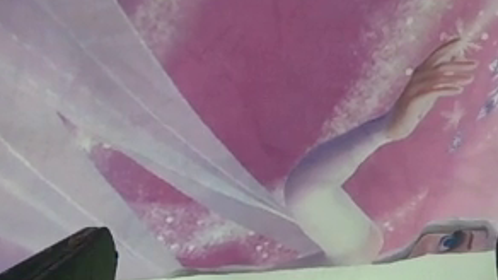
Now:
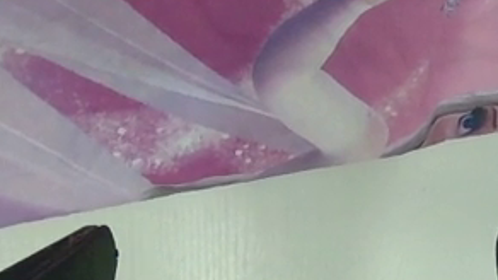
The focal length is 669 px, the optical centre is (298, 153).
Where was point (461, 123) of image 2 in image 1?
[442, 242]
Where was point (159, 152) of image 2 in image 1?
[194, 240]
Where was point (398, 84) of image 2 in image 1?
[398, 205]
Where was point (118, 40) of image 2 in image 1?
[185, 145]
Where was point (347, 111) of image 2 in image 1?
[353, 223]
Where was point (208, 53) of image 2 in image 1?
[253, 164]
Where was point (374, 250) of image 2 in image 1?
out of view
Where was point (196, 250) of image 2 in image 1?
out of view
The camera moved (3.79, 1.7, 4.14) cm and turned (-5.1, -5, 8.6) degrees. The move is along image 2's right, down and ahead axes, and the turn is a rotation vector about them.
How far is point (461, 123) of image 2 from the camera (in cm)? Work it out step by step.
Same point in image 1: (442, 242)
Lens distortion: small
Corrected for the turn = (442, 242) rotated by (5.1, 5, -8.6) degrees = (511, 156)
Parallax in x = 511 − 461 = 50 px
Pixels from centre = 511 − 298 = 213 px
Depth = (focal length × move right − pixels from centre × move ahead) / parallax = (669 × 3.79 − 213 × 4.14) / 50 = (2535.51 − 881.82) / 50 = 1653.69 / 50 = 33.1 cm
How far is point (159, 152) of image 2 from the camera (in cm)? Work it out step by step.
Same point in image 1: (194, 240)
Lens distortion: small
Corrected for the turn = (194, 240) rotated by (5.1, 5, -8.6) degrees = (263, 190)
Parallax in x = 263 − 159 = 104 px
Pixels from centre = 263 − 298 = -35 px
Depth = (focal length × move right − pixels from centre × move ahead) / parallax = (669 × 3.79 − (-35) × 4.14) / 104 = (2535.51 − (-144.9)) / 104 = 2680.41 / 104 = 25.8 cm
